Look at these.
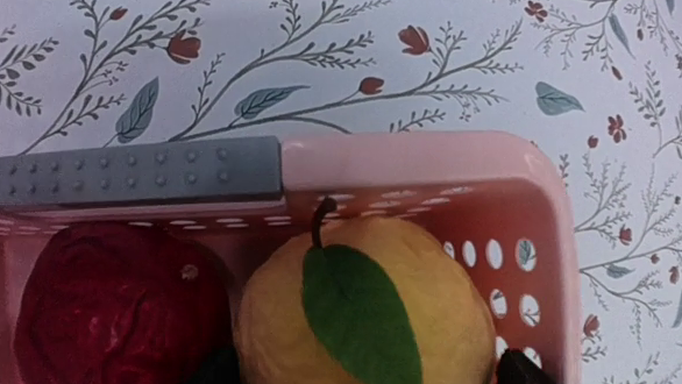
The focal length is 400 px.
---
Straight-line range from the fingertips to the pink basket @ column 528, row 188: 6.1 centimetres.
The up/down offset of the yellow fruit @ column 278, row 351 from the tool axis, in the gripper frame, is 1.7 centimetres up.
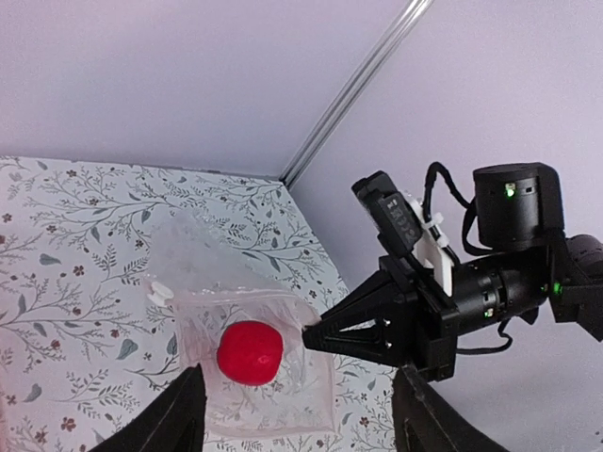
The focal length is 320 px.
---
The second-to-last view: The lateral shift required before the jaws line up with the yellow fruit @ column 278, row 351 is 2.0 centimetres left.
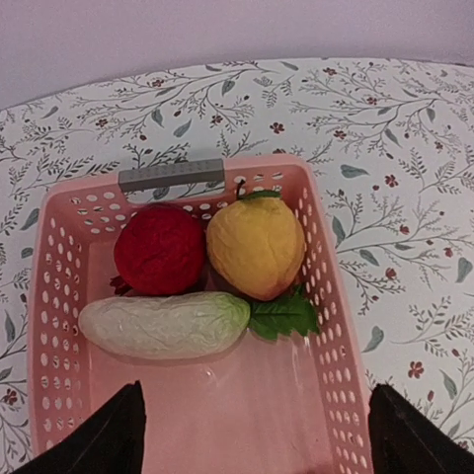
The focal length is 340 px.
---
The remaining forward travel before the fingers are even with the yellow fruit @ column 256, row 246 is 14.3 centimetres.
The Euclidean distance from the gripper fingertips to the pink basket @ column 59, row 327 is 18.7 centimetres.
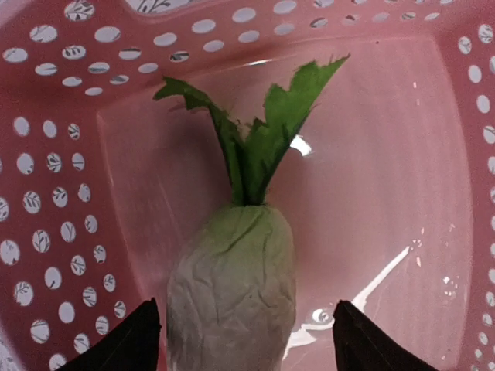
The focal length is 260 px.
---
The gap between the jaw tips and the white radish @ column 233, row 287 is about 2.4 centimetres.
